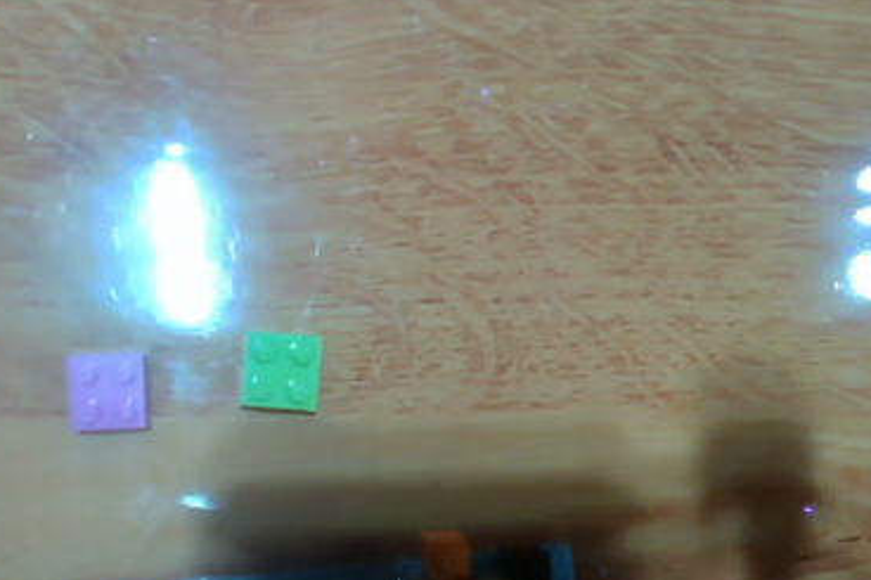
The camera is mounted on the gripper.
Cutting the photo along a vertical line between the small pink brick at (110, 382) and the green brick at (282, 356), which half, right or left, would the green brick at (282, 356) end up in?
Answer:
right
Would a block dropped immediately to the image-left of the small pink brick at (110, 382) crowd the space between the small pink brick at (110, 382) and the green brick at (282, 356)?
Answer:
no
